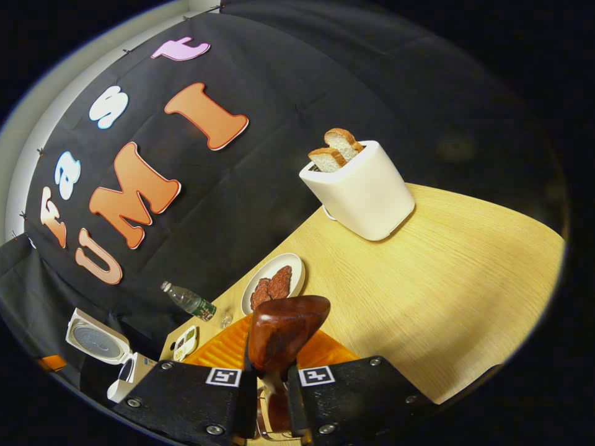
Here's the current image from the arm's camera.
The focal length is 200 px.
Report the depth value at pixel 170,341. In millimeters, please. 625 mm
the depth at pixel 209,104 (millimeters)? 496 mm
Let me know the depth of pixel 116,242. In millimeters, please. 555 mm
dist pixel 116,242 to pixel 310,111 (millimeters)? 938 mm
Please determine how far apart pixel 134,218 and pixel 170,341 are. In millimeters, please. 664 mm
